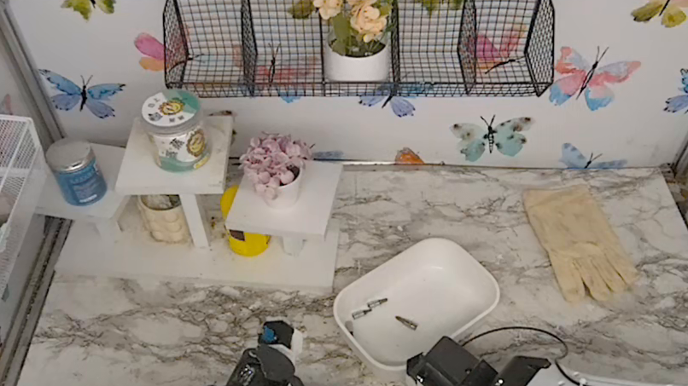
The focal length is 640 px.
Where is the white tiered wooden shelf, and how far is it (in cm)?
(206, 227), 107.0 cm
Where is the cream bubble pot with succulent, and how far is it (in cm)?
(163, 212), 104.7 cm
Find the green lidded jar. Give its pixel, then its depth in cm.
(179, 141), 86.6 cm
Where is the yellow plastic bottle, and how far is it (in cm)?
(246, 244), 105.5 cm
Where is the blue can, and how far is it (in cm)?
(80, 181), 92.2 cm
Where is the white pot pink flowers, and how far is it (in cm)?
(274, 163), 88.6 cm
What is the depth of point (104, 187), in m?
0.987
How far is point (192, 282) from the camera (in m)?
1.068
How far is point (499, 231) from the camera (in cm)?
114.6
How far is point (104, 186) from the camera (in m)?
0.986
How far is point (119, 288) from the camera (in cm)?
106.5
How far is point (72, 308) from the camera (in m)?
1.043
